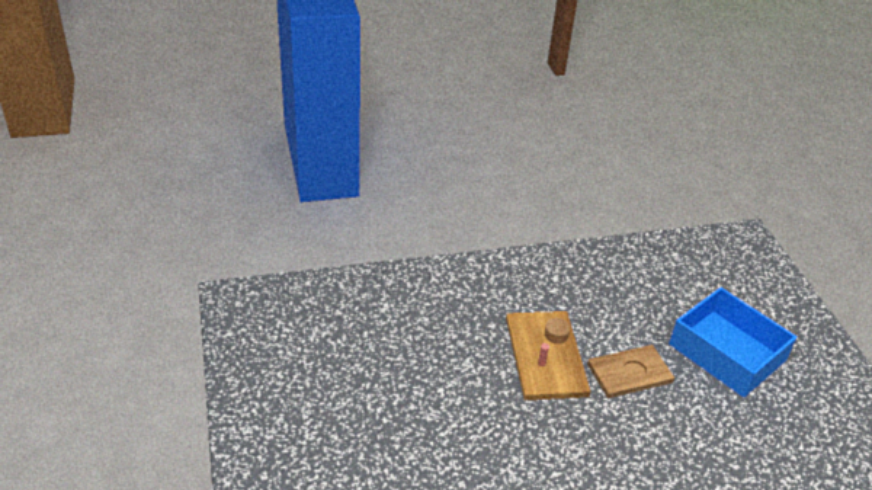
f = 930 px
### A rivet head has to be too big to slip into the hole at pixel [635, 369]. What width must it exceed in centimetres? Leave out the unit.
2.4

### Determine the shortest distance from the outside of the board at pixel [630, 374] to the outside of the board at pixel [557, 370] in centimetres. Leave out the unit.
0.7

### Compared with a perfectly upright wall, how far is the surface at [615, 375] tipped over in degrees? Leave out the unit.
89

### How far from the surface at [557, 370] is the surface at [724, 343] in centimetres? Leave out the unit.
19.1

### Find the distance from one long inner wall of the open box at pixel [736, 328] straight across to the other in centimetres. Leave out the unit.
7.4

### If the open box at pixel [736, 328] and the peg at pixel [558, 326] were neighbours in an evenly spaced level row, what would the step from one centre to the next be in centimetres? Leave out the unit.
18.2

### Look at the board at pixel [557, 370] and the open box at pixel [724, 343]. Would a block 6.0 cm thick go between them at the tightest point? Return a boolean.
true

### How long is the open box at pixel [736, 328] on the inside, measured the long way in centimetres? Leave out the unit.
9.0

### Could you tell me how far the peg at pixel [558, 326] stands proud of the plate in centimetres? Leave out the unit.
1.3

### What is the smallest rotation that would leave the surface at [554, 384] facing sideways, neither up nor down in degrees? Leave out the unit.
90

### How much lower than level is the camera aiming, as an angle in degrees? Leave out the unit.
41

